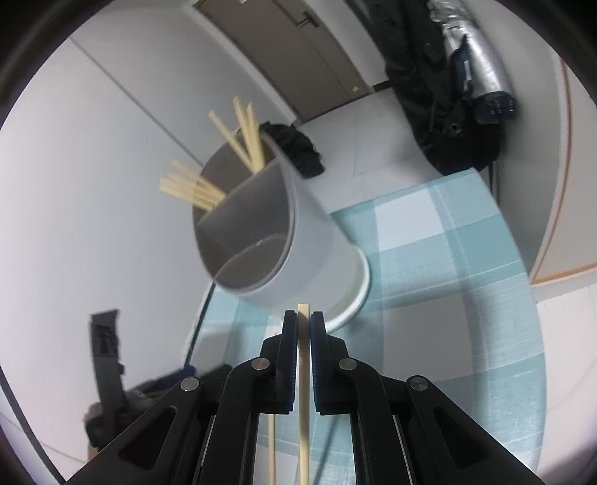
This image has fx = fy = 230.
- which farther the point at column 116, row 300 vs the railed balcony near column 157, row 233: not visible
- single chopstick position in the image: column 303, row 373
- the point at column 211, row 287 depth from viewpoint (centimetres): 115.5
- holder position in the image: column 299, row 239
